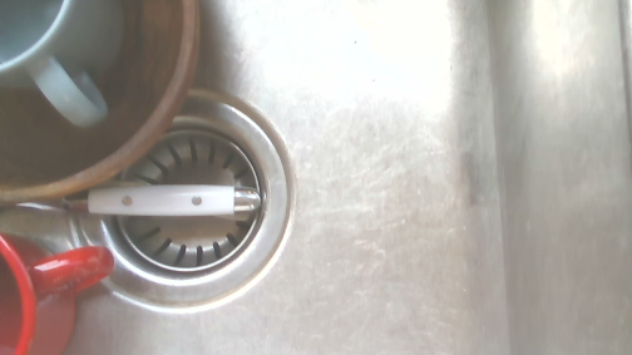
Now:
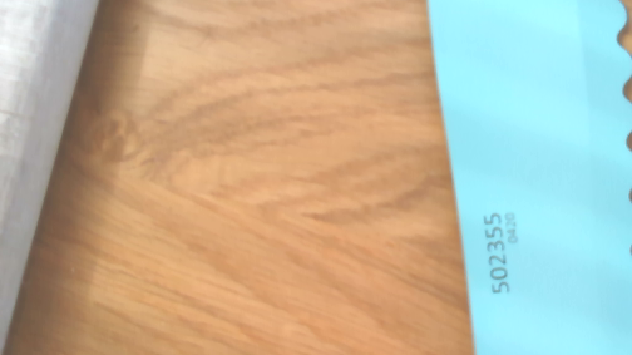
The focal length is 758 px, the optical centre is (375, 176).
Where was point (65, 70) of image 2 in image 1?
out of view
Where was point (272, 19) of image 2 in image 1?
out of view
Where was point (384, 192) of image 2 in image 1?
out of view
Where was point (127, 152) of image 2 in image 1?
out of view
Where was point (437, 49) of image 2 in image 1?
out of view
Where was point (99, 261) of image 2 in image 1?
out of view
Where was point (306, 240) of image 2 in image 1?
out of view
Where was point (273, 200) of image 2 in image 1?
out of view
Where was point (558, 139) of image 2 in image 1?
out of view
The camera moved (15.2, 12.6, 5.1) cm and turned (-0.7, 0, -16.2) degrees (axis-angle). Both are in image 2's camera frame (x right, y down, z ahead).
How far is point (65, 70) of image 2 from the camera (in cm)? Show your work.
Same point in image 1: out of view, so can't triangulate
Depth ~ 14.3 cm
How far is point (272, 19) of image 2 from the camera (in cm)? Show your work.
Same point in image 1: out of view, so can't triangulate
Depth ~ 15.4 cm
